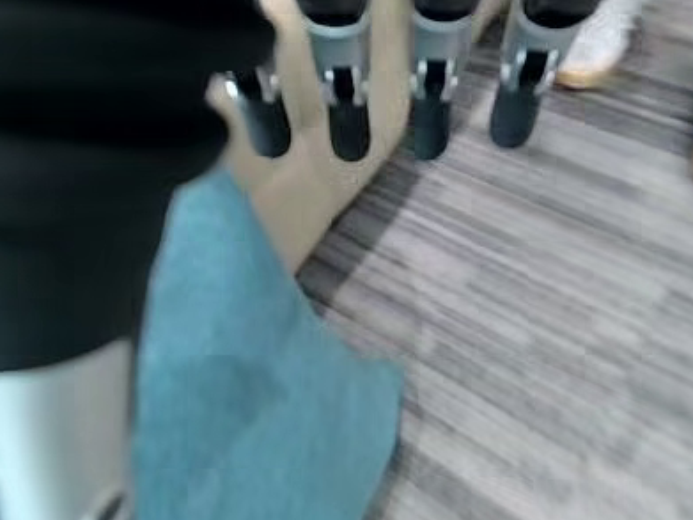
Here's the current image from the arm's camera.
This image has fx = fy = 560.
Is the point at (562, 323) nearer to the point the photo was taken from than the point at (227, 265)?
no
Which one is more in the foreground, the point at (415, 371) or the point at (176, 414)?
Between the point at (415, 371) and the point at (176, 414), the one that comes first in depth is the point at (176, 414).
How far into the scene is the point at (502, 107), counting from the camera?
The distance between the lens and the point at (502, 107) is 6.0 inches.
What is the depth value of the point at (144, 263)?
The range from the camera to the point at (144, 263) is 2.8 inches.
In this picture, how far from the camera is the point at (171, 181)?
The photo places the point at (171, 181) at a depth of 2.5 inches.
